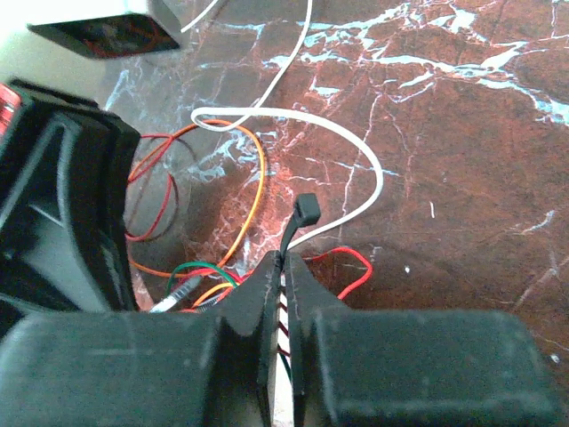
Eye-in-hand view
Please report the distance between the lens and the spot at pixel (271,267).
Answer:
0.120 m
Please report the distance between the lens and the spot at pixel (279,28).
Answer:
0.182 m
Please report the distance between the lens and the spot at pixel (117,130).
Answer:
0.148 m
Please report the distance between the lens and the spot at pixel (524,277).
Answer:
0.108 m
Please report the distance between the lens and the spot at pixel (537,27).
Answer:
0.118 m
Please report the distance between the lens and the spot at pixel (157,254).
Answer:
0.203 m
